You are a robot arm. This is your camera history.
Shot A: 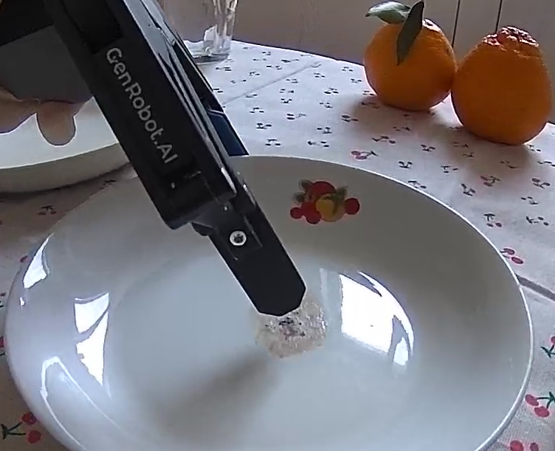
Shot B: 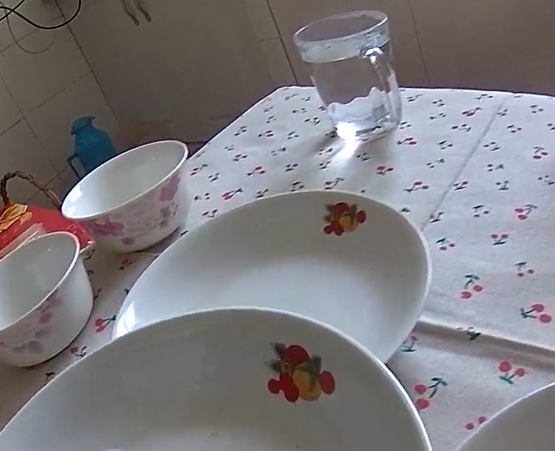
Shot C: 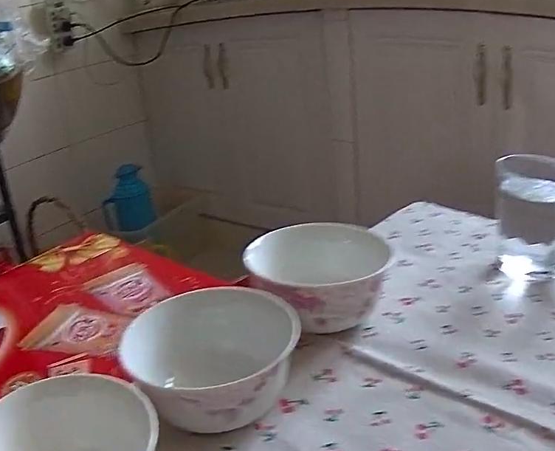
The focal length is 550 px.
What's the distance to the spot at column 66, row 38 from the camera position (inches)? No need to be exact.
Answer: Around 62 inches.
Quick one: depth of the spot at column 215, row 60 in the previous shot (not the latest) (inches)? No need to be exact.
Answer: Around 61 inches.
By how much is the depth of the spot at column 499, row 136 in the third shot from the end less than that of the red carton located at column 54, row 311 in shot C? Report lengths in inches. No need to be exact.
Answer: 5 inches.
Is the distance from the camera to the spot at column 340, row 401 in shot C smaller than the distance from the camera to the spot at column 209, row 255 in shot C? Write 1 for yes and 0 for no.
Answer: 1
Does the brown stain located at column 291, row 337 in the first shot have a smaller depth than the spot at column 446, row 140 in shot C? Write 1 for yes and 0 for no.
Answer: 1
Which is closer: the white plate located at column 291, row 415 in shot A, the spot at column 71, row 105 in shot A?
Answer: The white plate located at column 291, row 415 in shot A.
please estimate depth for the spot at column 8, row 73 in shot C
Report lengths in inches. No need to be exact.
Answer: Around 42 inches.
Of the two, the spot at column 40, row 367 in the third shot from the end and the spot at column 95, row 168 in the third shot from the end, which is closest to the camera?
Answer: The spot at column 40, row 367 in the third shot from the end.
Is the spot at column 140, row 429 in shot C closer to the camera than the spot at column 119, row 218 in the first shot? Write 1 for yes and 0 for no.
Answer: 0
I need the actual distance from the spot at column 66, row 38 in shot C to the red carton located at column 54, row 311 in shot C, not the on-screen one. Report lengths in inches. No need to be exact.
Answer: Around 52 inches.
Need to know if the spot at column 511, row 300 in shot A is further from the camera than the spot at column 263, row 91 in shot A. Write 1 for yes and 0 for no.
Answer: 0
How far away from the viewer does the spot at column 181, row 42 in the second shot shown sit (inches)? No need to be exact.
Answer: Around 62 inches.
